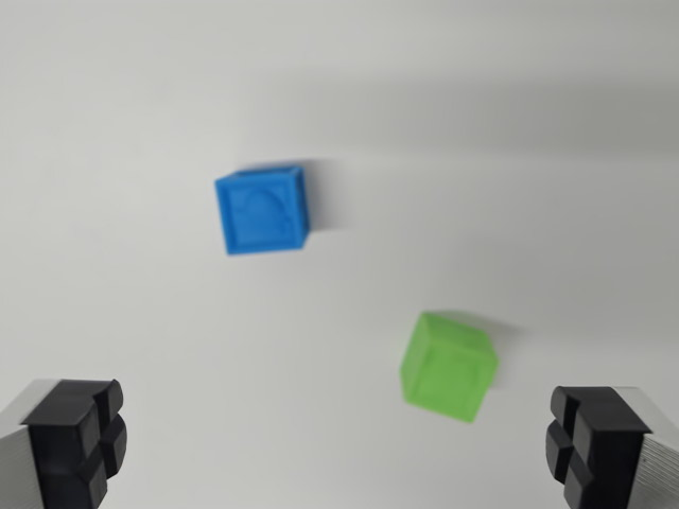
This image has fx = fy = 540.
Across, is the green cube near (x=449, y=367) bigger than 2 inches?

yes

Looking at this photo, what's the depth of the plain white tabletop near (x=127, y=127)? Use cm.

40.7 centimetres

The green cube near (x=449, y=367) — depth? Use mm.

388 millimetres

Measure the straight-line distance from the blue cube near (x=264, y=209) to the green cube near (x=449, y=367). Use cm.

17.3 centimetres

